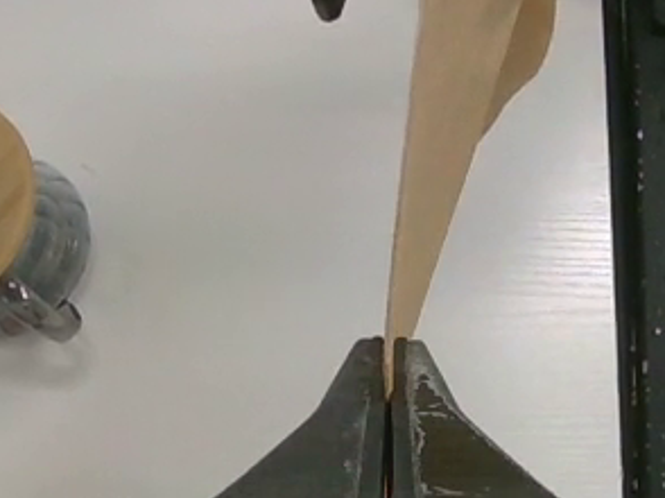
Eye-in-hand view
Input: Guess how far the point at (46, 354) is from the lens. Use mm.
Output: Approximately 522 millimetres.
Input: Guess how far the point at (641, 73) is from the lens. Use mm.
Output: Approximately 513 millimetres.
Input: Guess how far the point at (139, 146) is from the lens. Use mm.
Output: Approximately 548 millimetres.
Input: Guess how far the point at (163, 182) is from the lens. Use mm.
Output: Approximately 539 millimetres.
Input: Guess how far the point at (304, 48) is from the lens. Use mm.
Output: Approximately 550 millimetres.
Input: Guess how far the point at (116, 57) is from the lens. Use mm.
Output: Approximately 567 millimetres.
